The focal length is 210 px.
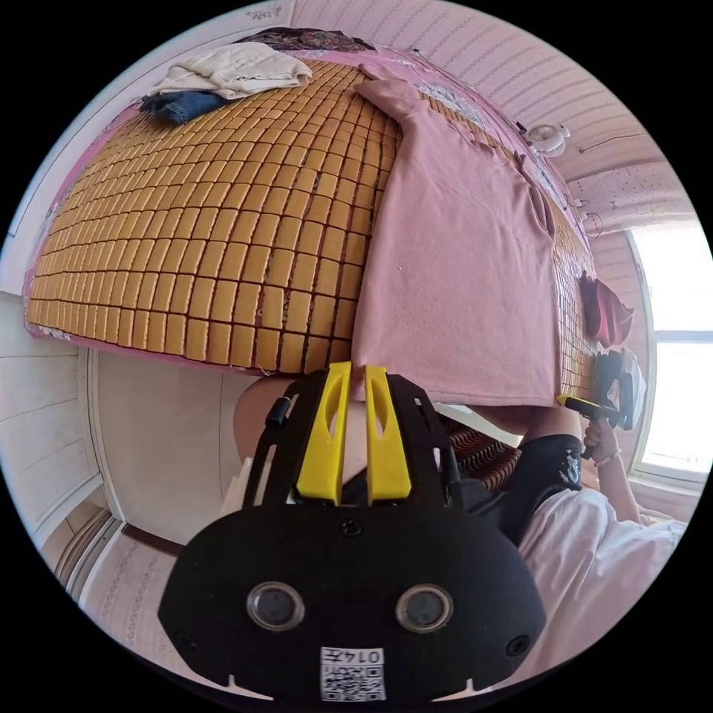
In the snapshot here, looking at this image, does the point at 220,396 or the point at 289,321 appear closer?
the point at 289,321

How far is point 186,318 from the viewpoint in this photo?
153mm

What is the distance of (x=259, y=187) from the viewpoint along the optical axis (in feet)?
0.54

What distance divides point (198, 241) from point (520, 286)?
477 millimetres

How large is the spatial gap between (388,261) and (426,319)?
78 millimetres

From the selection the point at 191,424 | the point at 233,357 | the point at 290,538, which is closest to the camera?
the point at 290,538

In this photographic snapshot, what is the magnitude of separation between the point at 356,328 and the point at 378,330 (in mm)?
23

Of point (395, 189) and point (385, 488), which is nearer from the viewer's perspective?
point (385, 488)

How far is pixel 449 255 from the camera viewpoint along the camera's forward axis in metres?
0.24

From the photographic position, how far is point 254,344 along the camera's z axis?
17.9cm

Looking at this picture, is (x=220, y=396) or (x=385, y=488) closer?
(x=385, y=488)

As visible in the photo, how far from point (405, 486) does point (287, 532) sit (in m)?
0.04

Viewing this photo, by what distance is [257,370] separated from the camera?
0.599 feet

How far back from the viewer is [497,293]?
0.27 m

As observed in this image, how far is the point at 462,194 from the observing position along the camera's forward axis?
25.0cm

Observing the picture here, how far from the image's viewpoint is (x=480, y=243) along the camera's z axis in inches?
10.31

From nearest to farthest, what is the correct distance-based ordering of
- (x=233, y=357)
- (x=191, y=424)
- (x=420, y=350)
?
(x=233, y=357) → (x=420, y=350) → (x=191, y=424)

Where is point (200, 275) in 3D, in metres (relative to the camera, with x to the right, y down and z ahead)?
(-0.152, -0.083, 0.155)

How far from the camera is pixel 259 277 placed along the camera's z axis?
0.17 metres

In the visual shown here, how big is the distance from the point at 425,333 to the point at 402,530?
0.679 feet

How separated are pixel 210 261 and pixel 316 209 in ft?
0.40

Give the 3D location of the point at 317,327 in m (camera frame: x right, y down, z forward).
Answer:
(-0.040, -0.033, 0.193)

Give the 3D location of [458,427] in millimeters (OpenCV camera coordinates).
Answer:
(273, 179, 525)
